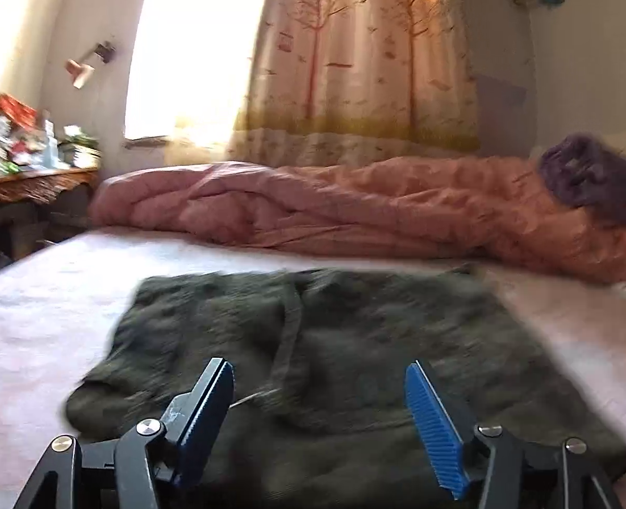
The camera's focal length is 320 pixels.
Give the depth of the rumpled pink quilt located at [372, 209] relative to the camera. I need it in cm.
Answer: 61.7 cm
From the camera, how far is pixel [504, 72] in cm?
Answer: 140.5 cm
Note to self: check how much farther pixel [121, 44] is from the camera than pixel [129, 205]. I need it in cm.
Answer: 39.1 cm
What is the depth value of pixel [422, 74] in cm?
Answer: 134.7 cm
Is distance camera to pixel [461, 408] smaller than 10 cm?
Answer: Yes
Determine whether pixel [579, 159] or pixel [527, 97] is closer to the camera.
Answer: Pixel [579, 159]
